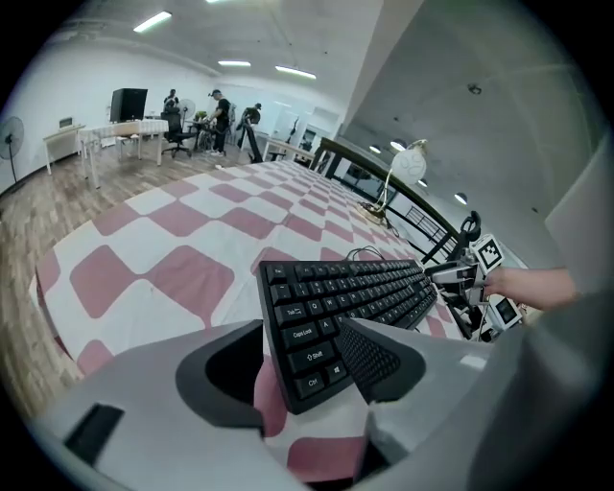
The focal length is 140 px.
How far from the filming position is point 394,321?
0.13 m

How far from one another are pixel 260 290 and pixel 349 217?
1.469ft

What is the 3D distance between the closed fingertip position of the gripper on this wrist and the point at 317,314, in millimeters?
21

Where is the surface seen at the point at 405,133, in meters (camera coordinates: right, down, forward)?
(3.133, -3.625, 3.428)

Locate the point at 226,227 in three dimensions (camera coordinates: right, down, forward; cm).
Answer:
(-12.6, -3.0, 21.0)

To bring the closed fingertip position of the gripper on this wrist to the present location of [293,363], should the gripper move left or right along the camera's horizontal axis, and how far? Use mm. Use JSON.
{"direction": "left", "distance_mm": 19}

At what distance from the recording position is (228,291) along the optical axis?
0.14m

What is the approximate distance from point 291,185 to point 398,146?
4.73 m

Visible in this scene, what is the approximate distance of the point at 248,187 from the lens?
0.35 metres

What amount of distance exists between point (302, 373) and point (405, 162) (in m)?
0.65

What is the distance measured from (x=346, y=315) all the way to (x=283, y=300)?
70 mm

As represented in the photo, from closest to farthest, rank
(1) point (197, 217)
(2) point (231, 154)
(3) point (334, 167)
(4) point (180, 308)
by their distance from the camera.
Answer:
(4) point (180, 308) < (1) point (197, 217) < (3) point (334, 167) < (2) point (231, 154)

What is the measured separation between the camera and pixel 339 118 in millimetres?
4044

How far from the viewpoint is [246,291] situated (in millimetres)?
152

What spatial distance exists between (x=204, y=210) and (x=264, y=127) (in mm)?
6349

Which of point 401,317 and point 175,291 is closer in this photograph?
point 175,291

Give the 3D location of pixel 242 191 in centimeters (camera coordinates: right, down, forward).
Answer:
(-15.6, -13.3, 31.8)

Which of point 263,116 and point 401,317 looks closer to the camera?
point 401,317

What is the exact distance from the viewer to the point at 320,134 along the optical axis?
4.60 meters

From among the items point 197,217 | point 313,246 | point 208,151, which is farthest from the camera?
point 208,151

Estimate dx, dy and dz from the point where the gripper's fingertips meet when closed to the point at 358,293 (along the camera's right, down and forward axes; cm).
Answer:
(5.5, 0.6, 6.1)

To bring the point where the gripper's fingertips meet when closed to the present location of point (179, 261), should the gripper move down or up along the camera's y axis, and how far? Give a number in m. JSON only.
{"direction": "up", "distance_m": 0.036}

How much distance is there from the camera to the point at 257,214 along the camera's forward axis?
0.27 m

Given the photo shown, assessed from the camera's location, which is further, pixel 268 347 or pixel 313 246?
pixel 313 246

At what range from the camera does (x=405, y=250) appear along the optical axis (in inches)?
20.82

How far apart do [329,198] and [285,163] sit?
18.09 inches

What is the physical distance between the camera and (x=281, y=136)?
15.092 feet
